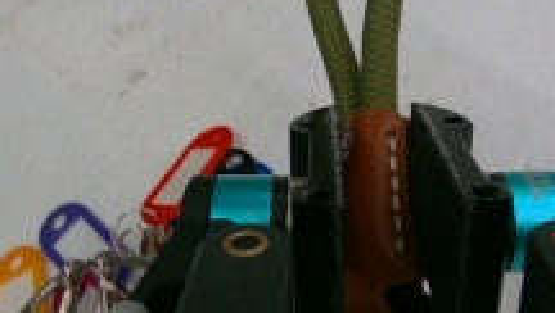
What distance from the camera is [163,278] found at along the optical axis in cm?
7.4

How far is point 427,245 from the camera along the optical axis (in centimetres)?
8.9

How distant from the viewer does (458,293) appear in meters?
0.079

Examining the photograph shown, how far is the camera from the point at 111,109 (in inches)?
9.65

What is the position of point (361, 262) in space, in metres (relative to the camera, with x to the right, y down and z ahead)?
(0.014, 0.018, 0.094)

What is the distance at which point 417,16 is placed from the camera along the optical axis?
0.733ft

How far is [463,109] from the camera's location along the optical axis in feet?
0.646

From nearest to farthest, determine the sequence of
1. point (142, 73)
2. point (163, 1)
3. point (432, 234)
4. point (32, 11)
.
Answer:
point (432, 234) < point (142, 73) < point (163, 1) < point (32, 11)

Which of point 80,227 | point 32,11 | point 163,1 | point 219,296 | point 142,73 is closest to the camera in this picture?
point 219,296

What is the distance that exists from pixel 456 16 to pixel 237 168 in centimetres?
10.6

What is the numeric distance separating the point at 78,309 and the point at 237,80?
10.4cm

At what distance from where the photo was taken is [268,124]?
0.716 feet

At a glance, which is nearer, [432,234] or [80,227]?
[432,234]

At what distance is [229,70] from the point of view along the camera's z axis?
9.32 inches

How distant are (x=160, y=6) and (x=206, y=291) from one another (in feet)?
0.752

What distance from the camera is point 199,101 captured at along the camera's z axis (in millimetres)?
233

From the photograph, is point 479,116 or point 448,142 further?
point 479,116

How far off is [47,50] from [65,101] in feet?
0.124

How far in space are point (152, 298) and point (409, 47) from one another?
6.75 inches

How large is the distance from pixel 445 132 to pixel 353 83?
33mm

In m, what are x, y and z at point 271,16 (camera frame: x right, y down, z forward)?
(-0.002, -0.062, 0.246)

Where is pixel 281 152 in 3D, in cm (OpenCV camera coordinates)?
(0.2, -0.2, 21.0)

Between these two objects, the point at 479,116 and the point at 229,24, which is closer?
the point at 479,116
